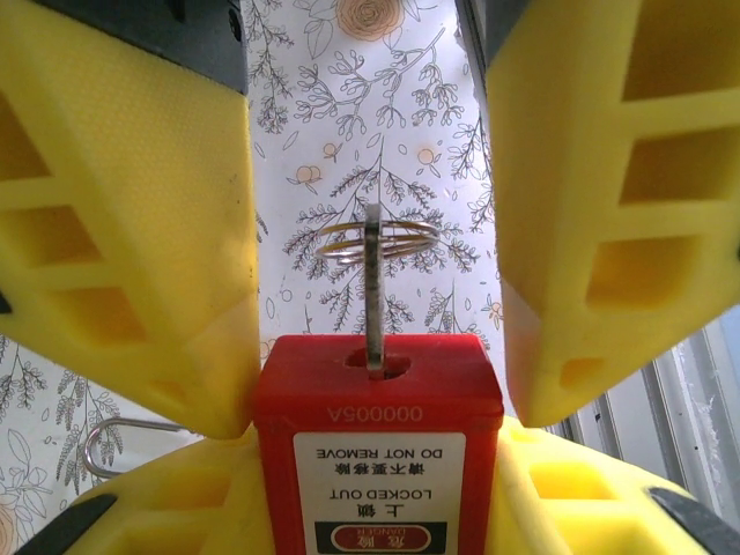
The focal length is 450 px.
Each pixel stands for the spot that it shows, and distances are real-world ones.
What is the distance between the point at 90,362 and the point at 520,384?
0.191ft

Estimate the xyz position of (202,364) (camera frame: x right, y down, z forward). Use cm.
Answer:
(-2.3, 1.2, 6.1)

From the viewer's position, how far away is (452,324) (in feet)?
0.803

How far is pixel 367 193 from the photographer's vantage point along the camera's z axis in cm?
25.4

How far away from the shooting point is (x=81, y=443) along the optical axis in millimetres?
239

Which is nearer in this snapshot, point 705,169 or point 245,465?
point 705,169

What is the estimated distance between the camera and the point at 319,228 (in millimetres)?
251

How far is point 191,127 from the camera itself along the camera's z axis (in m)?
0.060

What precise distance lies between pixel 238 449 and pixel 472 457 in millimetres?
40

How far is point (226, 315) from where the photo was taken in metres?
0.069

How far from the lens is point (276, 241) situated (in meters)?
0.251

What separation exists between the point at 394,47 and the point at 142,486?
262mm

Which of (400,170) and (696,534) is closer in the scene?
(696,534)

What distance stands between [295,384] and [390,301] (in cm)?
17.7

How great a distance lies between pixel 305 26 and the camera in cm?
26.6

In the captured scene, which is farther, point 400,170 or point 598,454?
point 400,170

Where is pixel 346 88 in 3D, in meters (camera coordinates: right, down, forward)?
(-0.016, -0.110, 0.261)

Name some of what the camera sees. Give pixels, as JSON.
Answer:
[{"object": "key ring", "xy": [377, 241]}]
